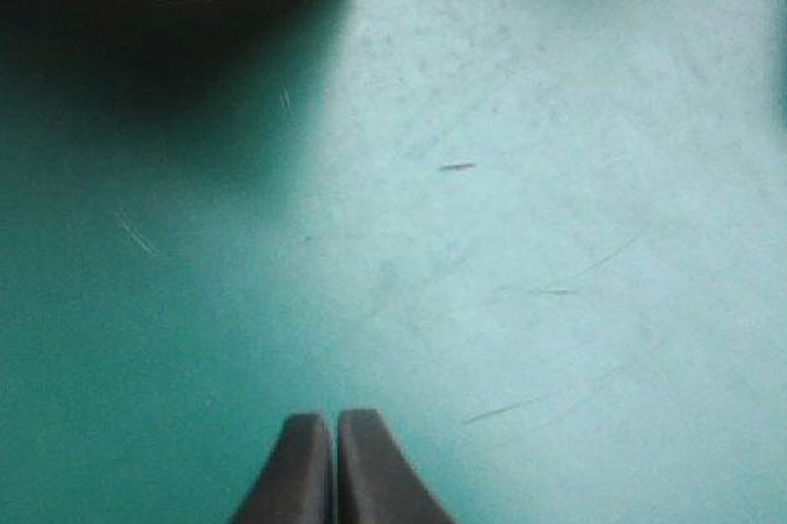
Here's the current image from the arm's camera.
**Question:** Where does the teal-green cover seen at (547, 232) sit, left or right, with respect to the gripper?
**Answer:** right

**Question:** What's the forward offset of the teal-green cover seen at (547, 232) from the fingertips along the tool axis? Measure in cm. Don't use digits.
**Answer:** nine centimetres

